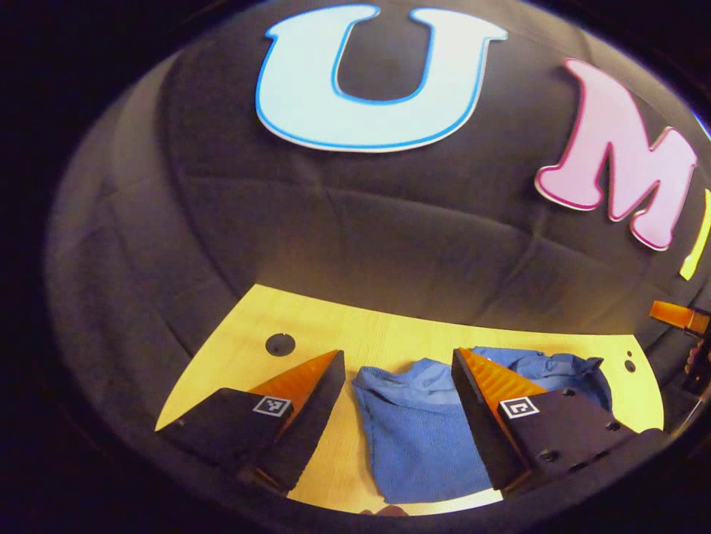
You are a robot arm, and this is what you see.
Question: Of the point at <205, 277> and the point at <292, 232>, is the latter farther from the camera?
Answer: no

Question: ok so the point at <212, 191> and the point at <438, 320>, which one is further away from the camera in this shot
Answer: the point at <438, 320>

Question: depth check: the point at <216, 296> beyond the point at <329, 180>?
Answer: yes

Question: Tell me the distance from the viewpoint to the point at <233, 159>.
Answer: 30.7cm

